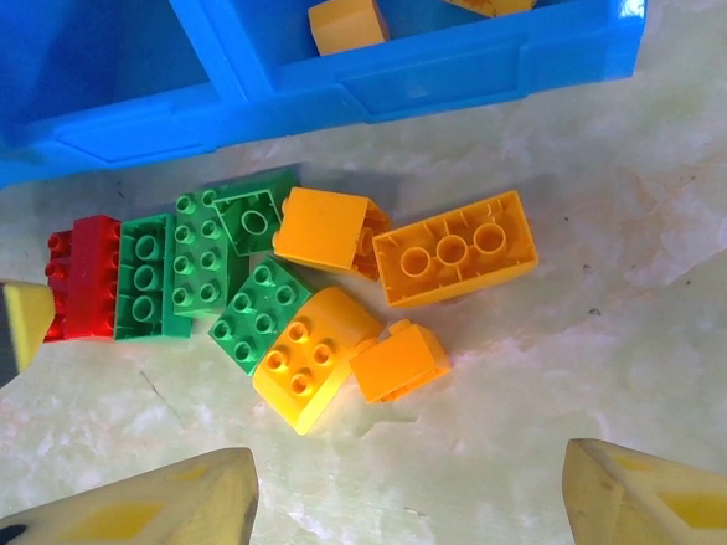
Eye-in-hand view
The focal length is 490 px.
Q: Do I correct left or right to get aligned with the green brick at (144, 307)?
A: Left, as far as I can tell.
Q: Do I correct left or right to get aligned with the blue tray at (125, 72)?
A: Left, as far as I can tell.
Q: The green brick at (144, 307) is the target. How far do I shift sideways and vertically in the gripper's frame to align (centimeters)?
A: Aligning the claw with the green brick at (144, 307) in gripper coordinates takes 13.3 centimeters to the left and 4.5 centimeters down.
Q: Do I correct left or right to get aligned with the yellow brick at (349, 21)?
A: Left, as far as I can tell.
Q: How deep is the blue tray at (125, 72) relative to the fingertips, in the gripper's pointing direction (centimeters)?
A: Still 26.3 centimeters.
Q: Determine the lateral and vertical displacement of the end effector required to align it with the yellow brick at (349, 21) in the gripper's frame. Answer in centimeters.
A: It's 2.6 centimeters to the left and 8.7 centimeters up.
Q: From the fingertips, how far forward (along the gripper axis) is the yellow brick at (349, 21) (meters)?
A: About 0.184 meters along the axis.
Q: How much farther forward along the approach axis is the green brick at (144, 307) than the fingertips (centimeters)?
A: It's 14.8 centimeters.
